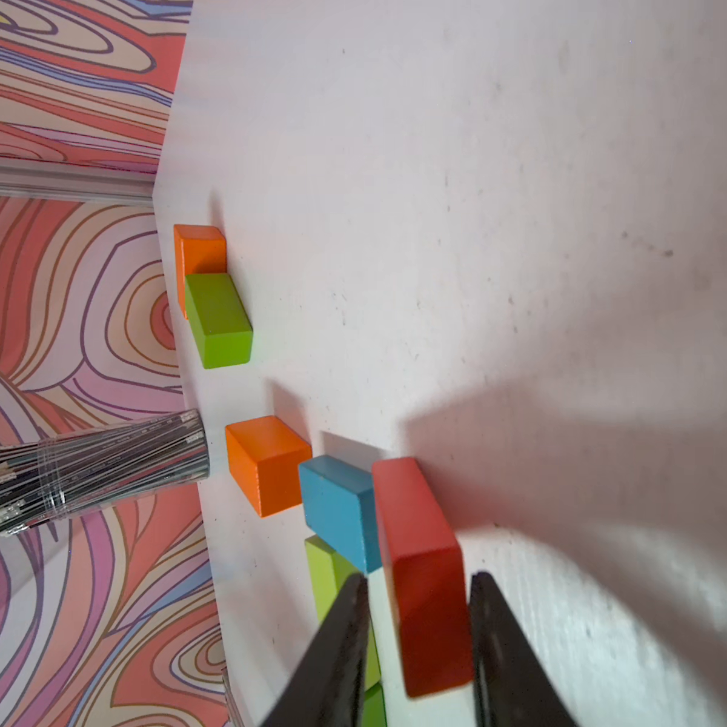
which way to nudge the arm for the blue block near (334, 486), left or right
Confirmed: left.
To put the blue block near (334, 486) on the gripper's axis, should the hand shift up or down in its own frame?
You'd move down.
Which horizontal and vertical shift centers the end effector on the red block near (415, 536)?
Shift 0.2cm to the left and 1.2cm up.
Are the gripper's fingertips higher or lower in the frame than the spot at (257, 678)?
The gripper's fingertips are higher in the frame.
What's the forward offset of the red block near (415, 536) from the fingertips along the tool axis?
It's 0.5cm.
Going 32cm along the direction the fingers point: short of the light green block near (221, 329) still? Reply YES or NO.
NO.
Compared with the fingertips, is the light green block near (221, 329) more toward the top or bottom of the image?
The light green block near (221, 329) is nearer the top of the image than the fingertips.
